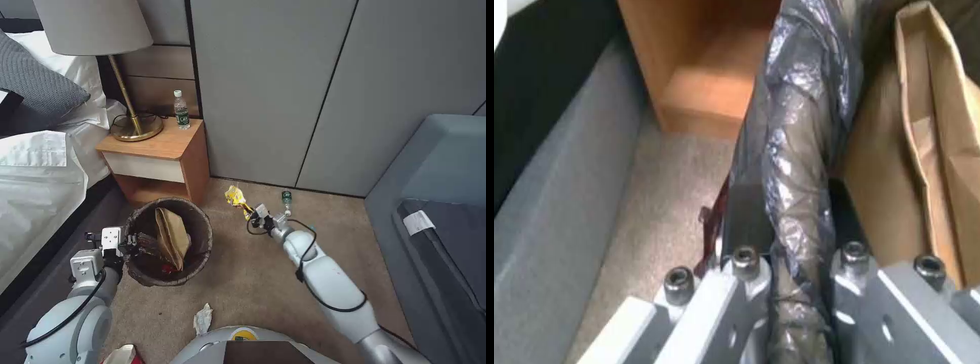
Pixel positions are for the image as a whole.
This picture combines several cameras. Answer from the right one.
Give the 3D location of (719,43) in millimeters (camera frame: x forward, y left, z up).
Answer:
(704, 35, 213)

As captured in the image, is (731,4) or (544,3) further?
(731,4)

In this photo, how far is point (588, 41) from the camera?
0.50 m

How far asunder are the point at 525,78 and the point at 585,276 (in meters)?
0.25

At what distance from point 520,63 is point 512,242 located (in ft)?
0.52

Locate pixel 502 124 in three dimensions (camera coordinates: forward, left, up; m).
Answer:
(0.398, 0.263, 0.049)

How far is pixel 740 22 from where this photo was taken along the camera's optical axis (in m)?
0.72

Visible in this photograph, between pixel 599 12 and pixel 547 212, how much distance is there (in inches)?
8.77

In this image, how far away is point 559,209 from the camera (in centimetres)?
48.4

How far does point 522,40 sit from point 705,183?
321 mm

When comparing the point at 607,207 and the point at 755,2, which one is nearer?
the point at 607,207

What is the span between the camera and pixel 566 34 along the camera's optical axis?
1.493ft

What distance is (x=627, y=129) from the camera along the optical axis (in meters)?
0.63

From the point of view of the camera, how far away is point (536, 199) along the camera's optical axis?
1.474 ft

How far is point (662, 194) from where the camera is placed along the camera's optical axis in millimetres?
636

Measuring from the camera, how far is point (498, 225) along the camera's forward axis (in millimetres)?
422

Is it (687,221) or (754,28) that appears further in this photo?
(754,28)

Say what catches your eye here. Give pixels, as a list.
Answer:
- trash bin (808,139)
